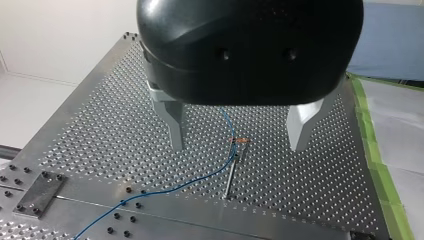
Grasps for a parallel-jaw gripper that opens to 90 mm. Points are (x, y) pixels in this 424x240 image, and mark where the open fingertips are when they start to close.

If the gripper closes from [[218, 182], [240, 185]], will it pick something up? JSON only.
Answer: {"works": true}

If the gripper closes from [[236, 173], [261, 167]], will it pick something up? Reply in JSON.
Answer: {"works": false, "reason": "misses"}

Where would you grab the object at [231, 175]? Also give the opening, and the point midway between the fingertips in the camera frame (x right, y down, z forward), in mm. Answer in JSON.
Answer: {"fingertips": [[223, 179], [237, 182]], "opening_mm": 30, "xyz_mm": [30, 106, 622]}

